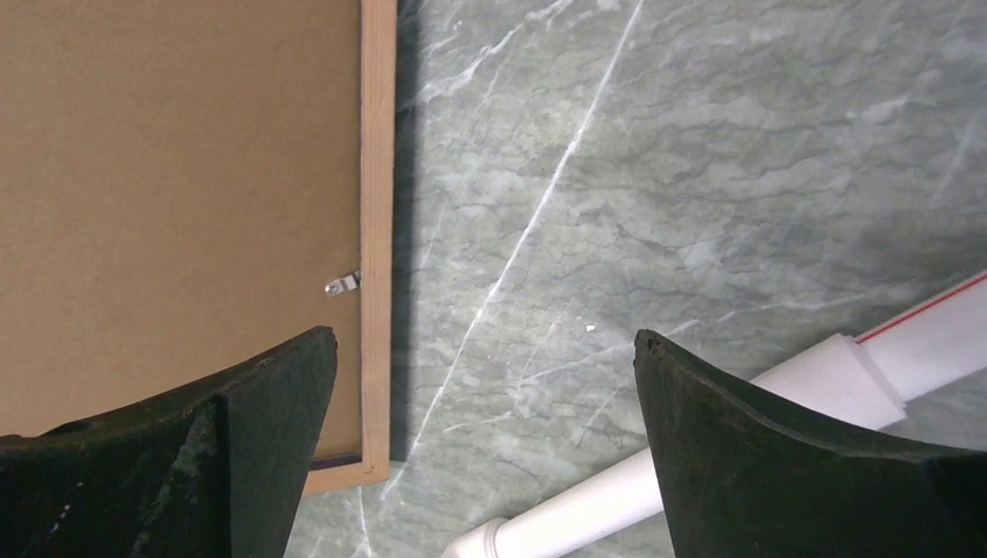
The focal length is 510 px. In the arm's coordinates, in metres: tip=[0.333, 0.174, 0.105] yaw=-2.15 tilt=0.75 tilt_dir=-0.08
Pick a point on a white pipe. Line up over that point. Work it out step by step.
White pipe: pixel (851, 378)
Where the gripper would land: (575, 275)
Offset right in the picture ≈ 0.105 m
Offset up in the picture ≈ -0.021 m
Picture right, in the arm's axes = (cos(yaw), sin(yaw)) = (cos(-2.15), sin(-2.15)) = (-0.547, -0.837)
Picture up, in the arm's axes = (-sin(yaw), cos(yaw)) = (0.837, -0.547)
Move = offset right × picture right + offset up × picture up = 0.105 × (-0.547, -0.837) + (-0.021) × (0.837, -0.547) = (-0.075, -0.076) m
New position = tip + move = (0.333, 0.174) + (-0.075, -0.076) = (0.258, 0.098) m
Length of the move = √((-0.075)² + (-0.076)²) = 0.107 m
Lined up to begin with (within 0.02 m)? 0.107 ≥ 0.02, so no
